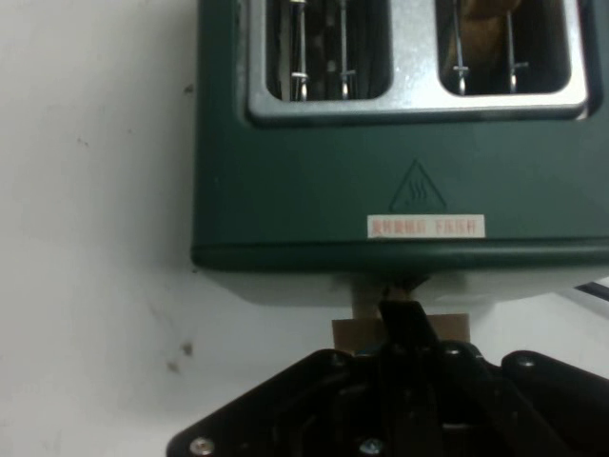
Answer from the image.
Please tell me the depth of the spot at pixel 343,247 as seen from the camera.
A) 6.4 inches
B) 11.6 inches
A) 6.4 inches
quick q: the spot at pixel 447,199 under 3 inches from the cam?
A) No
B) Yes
A) No
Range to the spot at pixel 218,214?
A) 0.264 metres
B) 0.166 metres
B) 0.166 metres
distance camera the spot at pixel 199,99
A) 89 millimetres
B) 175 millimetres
B) 175 millimetres
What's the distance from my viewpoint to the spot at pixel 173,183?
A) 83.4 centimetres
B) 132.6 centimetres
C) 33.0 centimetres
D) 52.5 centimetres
C) 33.0 centimetres
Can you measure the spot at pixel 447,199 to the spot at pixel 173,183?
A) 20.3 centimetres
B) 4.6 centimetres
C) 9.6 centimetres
A) 20.3 centimetres
